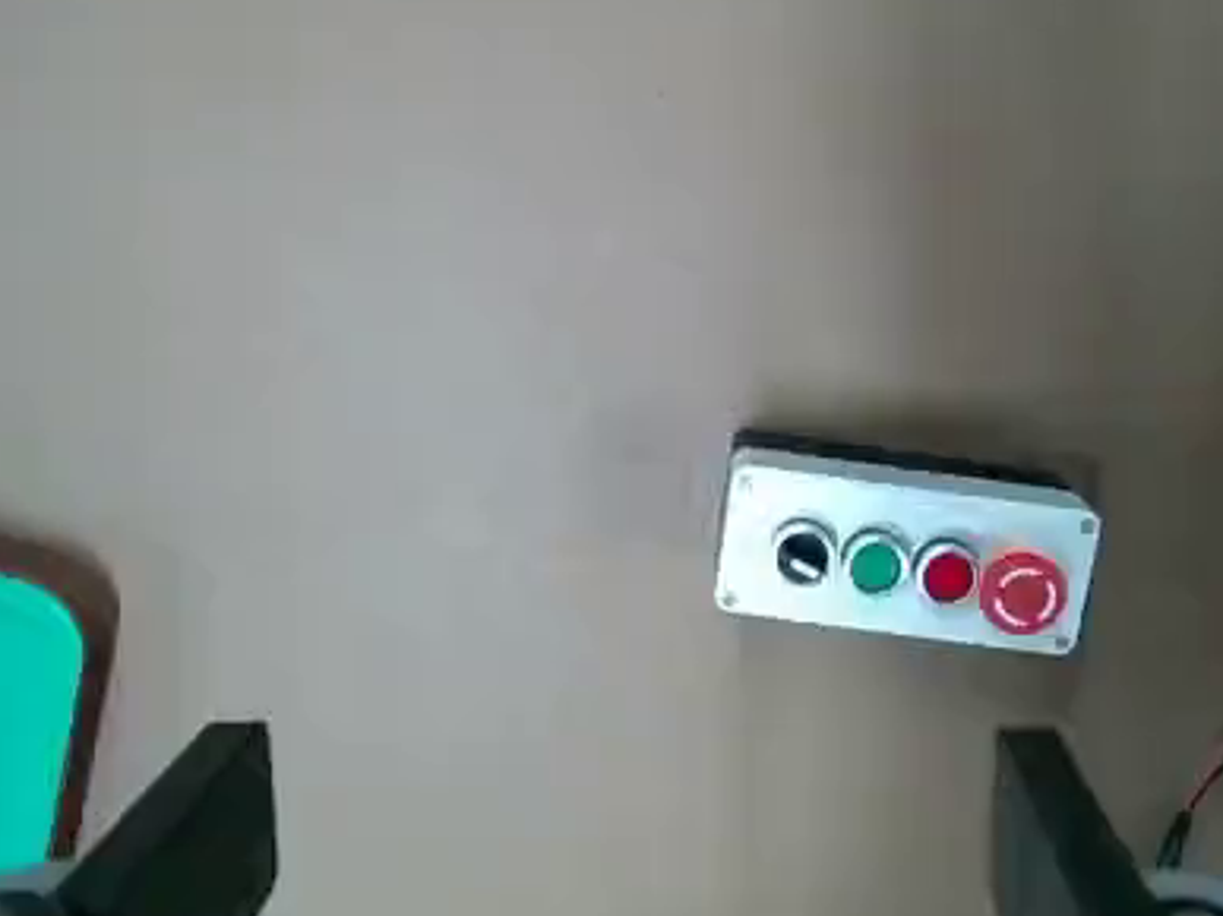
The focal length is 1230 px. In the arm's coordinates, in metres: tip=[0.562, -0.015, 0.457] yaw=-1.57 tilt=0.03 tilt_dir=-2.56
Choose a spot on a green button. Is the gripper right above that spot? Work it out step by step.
Green button: pixel (873, 560)
Where the gripper would land: (688, 308)
Gap right in the image: about 0.083 m
Gap up in the image: about -0.106 m
Image right, in the arm's axes = (cos(yaw), sin(yaw)) = (cos(-1.57), sin(-1.57)) = (0.001, -1.000)
Image up, in the arm's axes = (-sin(yaw), cos(yaw)) = (1.000, 0.001)
Move = gap right * image right + gap up * image up = 0.083 * (0.001, -1.000) + (-0.106) * (1.000, 0.001) = (-0.106, -0.083) m
Goal = tip + move = (0.562, -0.015) + (-0.106, -0.083) = (0.456, -0.098) m
Length of the move = sqrt((-0.106)^2 + (-0.083)^2) = 0.135 m
Lined up (within 0.02 m)? 0.135 >= 0.02, so no
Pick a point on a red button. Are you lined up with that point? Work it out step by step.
Red button: pixel (1022, 582)
Where the gripper would land: (688, 308)
Gap right in the image: about 0.149 m
Gap up in the image: about -0.115 m
Image right, in the arm's axes = (cos(yaw), sin(yaw)) = (cos(-1.57), sin(-1.57)) = (0.001, -1.000)
Image up, in the arm's axes = (-sin(yaw), cos(yaw)) = (1.000, 0.001)
Move = gap right * image right + gap up * image up = 0.149 * (0.001, -1.000) + (-0.115) * (1.000, 0.001) = (-0.115, -0.149) m
Goal = tip + move = (0.562, -0.015) + (-0.115, -0.149) = (0.447, -0.164) m
Length of the move = sqrt((-0.115)^2 + (-0.149)^2) = 0.188 m
Lined up (within 0.02 m)? 0.188 >= 0.02, so no
